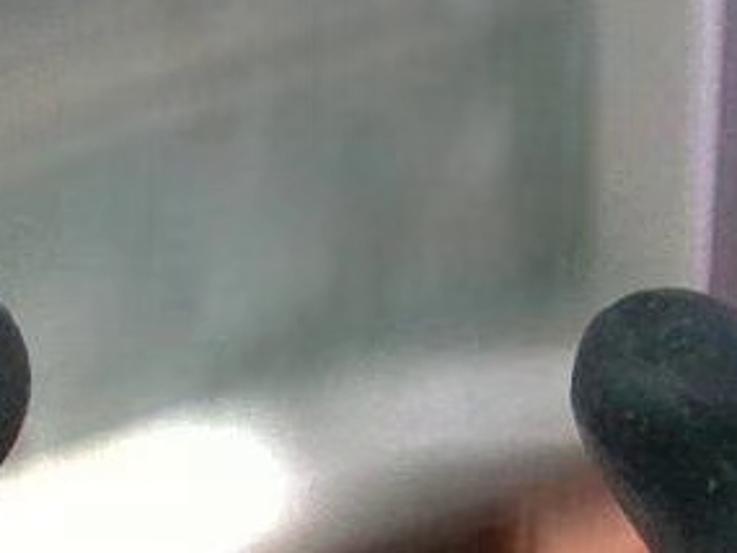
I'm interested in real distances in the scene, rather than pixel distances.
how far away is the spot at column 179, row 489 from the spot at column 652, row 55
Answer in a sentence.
Between the spot at column 652, row 55 and the spot at column 179, row 489, the distance is 34.2 centimeters.
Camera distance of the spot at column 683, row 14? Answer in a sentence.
The z-distance from the camera to the spot at column 683, row 14 is 46.9 centimeters.
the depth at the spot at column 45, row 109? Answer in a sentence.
Seen from the camera, the spot at column 45, row 109 lies at a depth of 46.0 centimeters.
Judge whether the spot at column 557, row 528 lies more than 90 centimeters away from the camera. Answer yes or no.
no
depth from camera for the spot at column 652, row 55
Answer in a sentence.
The photo places the spot at column 652, row 55 at a depth of 49.9 centimeters.
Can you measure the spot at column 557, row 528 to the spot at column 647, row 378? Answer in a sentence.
The distance of the spot at column 557, row 528 from the spot at column 647, row 378 is about 55.3 centimeters.
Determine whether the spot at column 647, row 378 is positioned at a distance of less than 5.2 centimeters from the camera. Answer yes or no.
no
